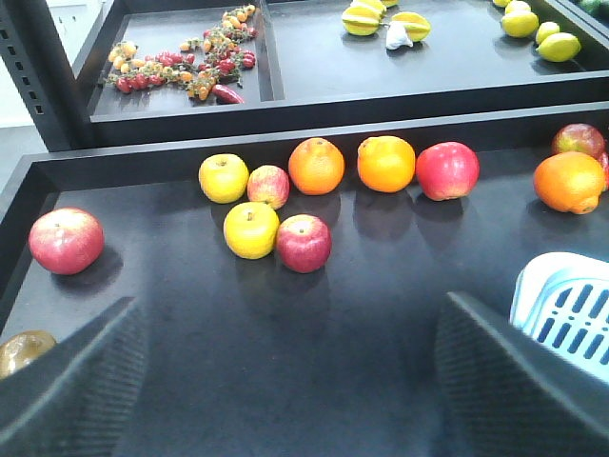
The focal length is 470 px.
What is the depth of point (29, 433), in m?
0.067
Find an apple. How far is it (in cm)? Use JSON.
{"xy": [67, 237], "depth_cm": 63.0}
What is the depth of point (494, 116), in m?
0.811
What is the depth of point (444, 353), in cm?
11.7
